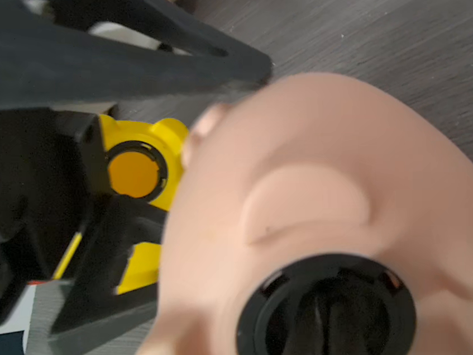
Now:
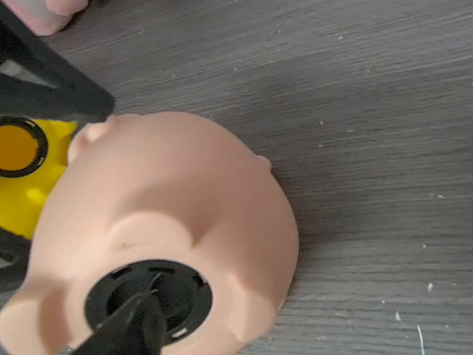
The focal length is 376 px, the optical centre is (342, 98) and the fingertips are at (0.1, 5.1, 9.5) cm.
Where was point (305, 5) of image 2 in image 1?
out of view
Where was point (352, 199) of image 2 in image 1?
out of view
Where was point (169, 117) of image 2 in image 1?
[291, 81]
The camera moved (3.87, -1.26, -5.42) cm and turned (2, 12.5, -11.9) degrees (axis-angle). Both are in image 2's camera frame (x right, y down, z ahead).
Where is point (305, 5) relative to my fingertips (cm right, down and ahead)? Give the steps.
In image 1: out of view, so can't triangulate
Depth ~ 28.8 cm
Right of the camera ~ -2.8 cm
Down from the camera ~ -6.7 cm
From the fingertips = (right, down, depth) - fingertips = (-2.8, -6.7, 28.8) - (0.1, 5.1, 9.5) = (-2.9, -11.8, 19.3) cm
Would the fingertips close on that exact spot? no
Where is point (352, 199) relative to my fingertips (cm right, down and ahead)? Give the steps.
In image 1: out of view, so can't triangulate
Depth ~ 22.0 cm
Right of the camera ~ 0.6 cm
Down from the camera ~ 5.5 cm
From the fingertips = (right, down, depth) - fingertips = (0.6, 5.5, 22.0) - (0.1, 5.1, 9.5) = (0.5, 0.4, 12.5) cm
Would the fingertips close on that exact spot? no
